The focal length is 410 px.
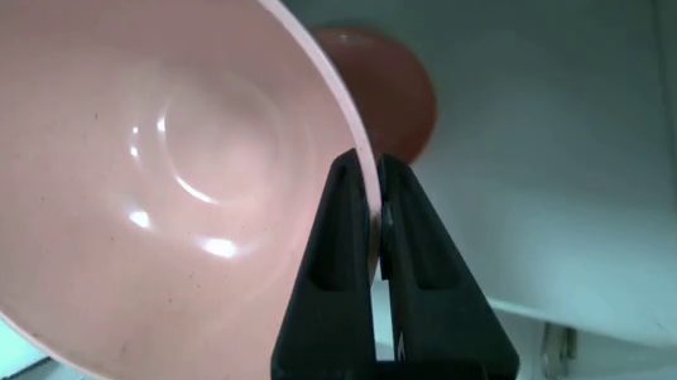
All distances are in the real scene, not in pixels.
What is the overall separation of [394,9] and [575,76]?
147mm

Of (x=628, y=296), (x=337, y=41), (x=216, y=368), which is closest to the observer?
(x=216, y=368)

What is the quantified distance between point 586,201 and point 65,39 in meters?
0.275

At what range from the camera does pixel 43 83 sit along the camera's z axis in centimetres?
15.2

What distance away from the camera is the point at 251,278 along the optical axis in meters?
0.170

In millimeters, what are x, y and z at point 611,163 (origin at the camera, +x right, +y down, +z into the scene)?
(171, -17, 251)

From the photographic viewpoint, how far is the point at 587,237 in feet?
0.779

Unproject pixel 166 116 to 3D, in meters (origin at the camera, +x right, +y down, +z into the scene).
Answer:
(-0.072, -0.031, 0.170)

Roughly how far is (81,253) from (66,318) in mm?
25

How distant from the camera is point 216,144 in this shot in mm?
171

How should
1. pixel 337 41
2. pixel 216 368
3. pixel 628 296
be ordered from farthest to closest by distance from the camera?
1. pixel 337 41
2. pixel 628 296
3. pixel 216 368

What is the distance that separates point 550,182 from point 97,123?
24.7 cm

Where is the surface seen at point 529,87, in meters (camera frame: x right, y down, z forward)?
(0.133, -0.071, 0.280)

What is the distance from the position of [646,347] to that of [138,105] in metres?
0.273

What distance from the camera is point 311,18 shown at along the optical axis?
1.114 feet

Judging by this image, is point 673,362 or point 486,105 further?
point 486,105

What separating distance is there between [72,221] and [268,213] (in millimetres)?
80

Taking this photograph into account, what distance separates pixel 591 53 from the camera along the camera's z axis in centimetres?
28.1

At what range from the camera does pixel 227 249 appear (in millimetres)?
178

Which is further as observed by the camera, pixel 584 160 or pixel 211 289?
pixel 584 160

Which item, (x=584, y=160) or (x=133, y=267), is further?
(x=584, y=160)

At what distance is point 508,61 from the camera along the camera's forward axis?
291mm

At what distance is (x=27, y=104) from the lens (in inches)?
6.03
